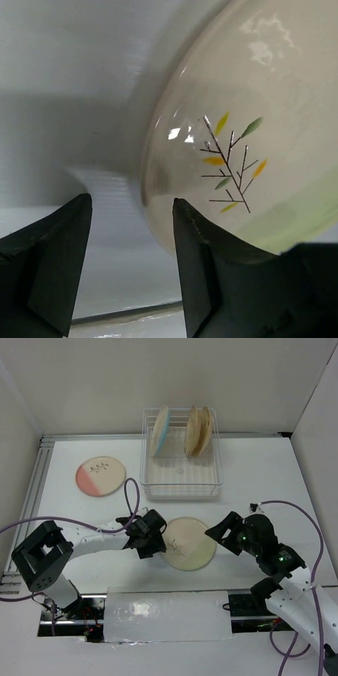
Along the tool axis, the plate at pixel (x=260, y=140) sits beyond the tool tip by 33 mm.
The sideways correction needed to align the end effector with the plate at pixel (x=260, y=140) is 74 mm to the right.
